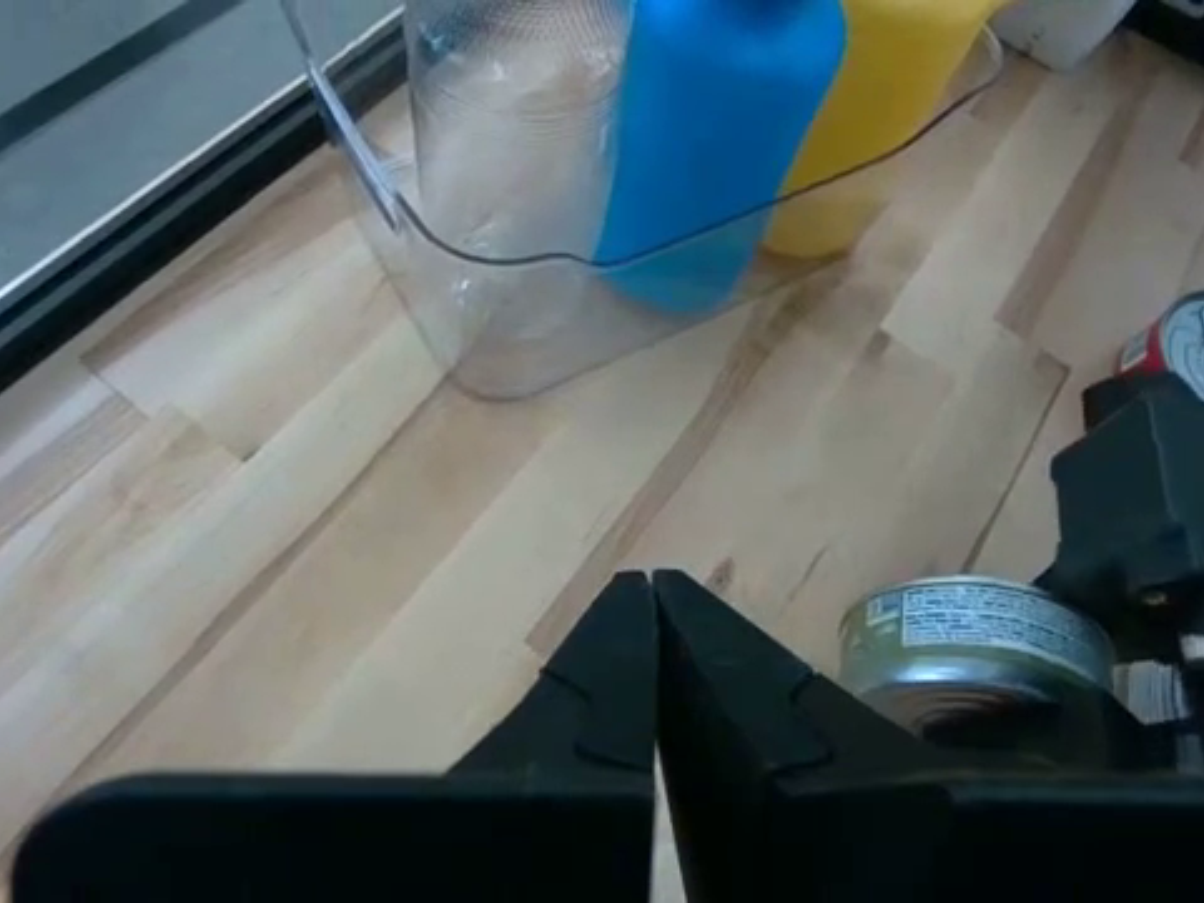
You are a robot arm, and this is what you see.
If a person looks straight into the lens, is the blue bottle at pixel column 731, row 71 on their left side relative to the yellow bottle at pixel column 914, row 36?
Answer:
No
If the arm picks up objects in order from the left of the image to the right, which does it grab first, the yellow bottle at pixel column 914, row 36 or the blue bottle at pixel column 731, row 71?
Answer:
The blue bottle
